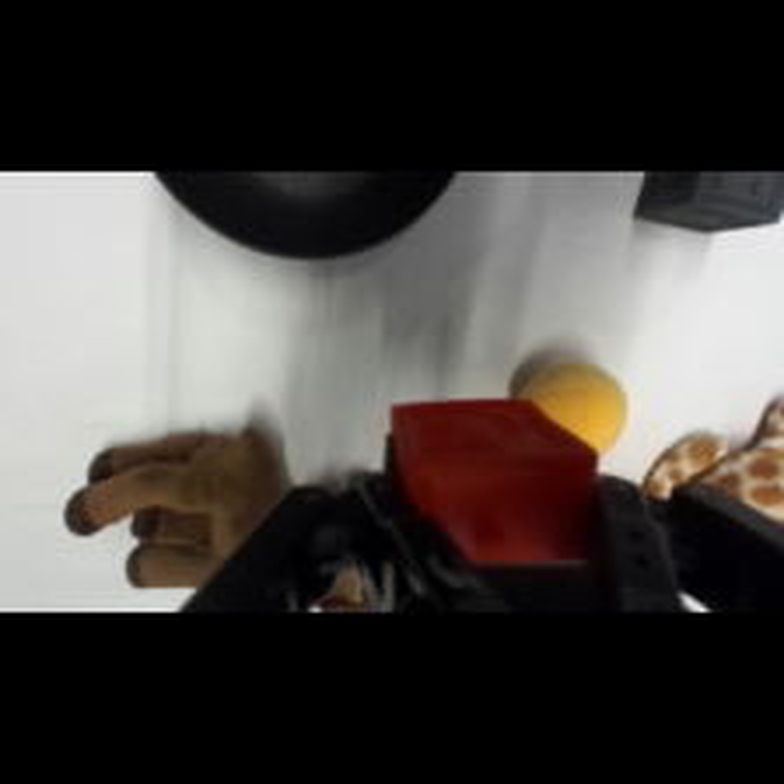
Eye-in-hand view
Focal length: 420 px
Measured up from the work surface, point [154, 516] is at 18 mm.
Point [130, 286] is 0 mm above the work surface.
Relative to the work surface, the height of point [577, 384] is 49 mm.
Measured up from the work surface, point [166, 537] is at 20 mm.
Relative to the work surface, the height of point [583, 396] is 54 mm.
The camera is 298 mm above the work surface.
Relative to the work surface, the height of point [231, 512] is 46 mm.
